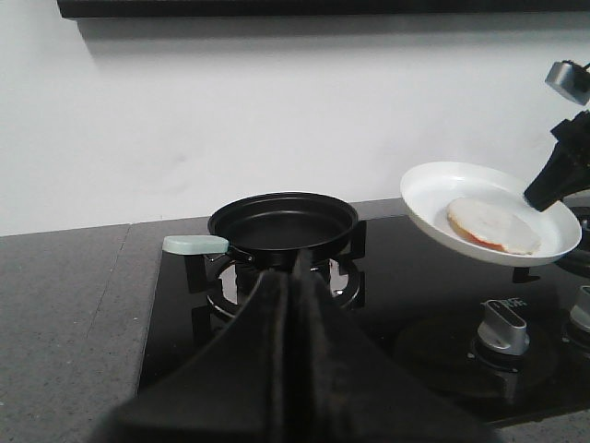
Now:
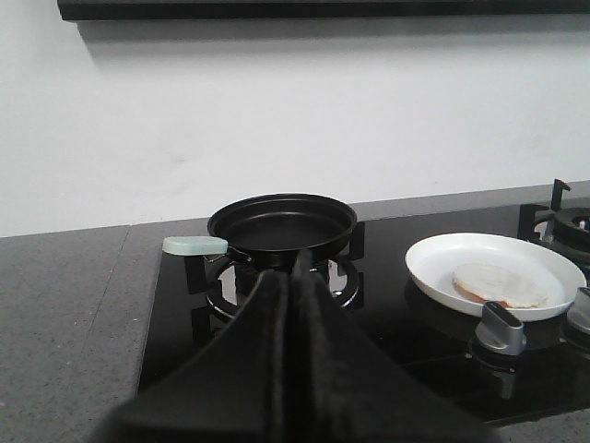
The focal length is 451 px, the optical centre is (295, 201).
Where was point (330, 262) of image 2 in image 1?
[331, 261]
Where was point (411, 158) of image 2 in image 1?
[412, 156]
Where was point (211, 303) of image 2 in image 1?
[212, 302]
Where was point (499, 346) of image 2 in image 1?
[501, 346]
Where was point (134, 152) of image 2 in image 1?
[134, 151]
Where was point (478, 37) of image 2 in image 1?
[480, 35]
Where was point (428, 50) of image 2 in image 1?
[429, 48]
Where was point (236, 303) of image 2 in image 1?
[236, 302]
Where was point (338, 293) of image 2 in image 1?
[339, 292]
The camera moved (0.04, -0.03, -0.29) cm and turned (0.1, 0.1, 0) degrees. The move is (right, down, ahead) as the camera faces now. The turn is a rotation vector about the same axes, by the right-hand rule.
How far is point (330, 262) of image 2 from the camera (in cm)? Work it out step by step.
Same point in image 1: (331, 261)
Lens distortion: small
With the camera's turn undone = (331, 261) rotated by (-0.1, -0.1, 0) degrees = (330, 262)
Shift in x = 330 - 330 = 0 px, too small to triangulate
Depth ~ 56.7 cm
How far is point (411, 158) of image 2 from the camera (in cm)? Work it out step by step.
Same point in image 1: (412, 156)
Lens distortion: small
With the camera's turn undone = (412, 156) rotated by (-0.1, -0.1, 0) degrees = (411, 157)
Shift in y = 157 - 158 = -1 px, too small to triangulate
Depth ~ 82.0 cm
